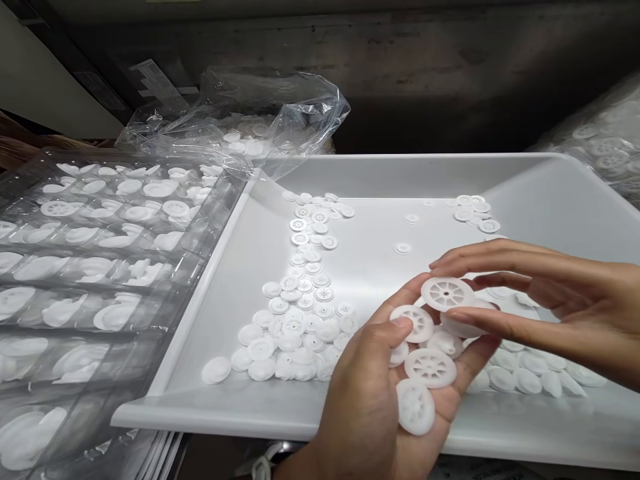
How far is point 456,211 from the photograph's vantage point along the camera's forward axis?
0.369 metres

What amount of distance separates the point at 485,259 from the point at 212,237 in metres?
0.269

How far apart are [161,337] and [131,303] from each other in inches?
1.92

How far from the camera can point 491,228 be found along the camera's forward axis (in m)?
0.345

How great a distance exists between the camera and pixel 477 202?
378 millimetres

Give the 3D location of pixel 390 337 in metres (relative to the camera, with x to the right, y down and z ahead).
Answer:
(0.037, 0.068, 0.113)

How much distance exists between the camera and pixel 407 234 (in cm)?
34.6

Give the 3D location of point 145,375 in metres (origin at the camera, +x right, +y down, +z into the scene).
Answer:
(-0.142, 0.146, 0.175)

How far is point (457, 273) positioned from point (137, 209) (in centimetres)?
33.5

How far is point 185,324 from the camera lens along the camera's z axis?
7.95 inches

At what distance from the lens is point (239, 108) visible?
329mm

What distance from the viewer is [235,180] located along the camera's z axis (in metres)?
0.326

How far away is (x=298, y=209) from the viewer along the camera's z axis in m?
0.382

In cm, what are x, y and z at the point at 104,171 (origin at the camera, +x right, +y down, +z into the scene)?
(-31.1, -13.1, 31.0)

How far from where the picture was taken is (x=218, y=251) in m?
0.255

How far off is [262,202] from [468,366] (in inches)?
12.98
